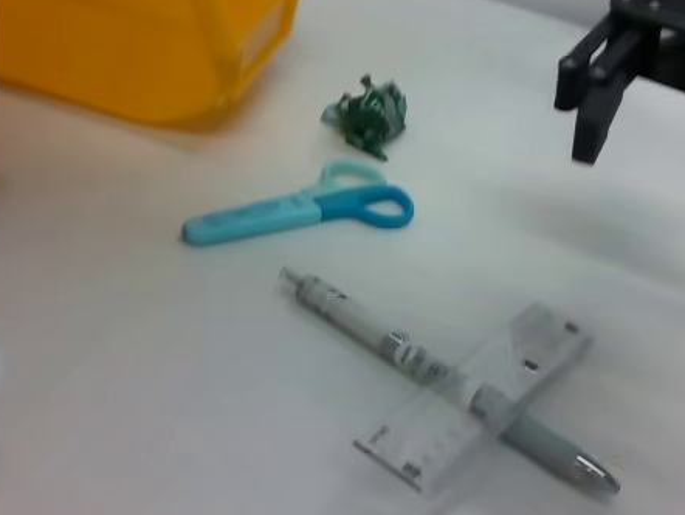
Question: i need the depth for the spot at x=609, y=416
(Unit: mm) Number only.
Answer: 372

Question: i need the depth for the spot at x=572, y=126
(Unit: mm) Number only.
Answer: 609

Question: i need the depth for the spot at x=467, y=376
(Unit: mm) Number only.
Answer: 361

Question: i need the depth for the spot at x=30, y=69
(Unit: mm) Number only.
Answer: 473

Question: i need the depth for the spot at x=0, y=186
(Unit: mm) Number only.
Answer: 405

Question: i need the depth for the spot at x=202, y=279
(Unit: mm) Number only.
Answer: 383

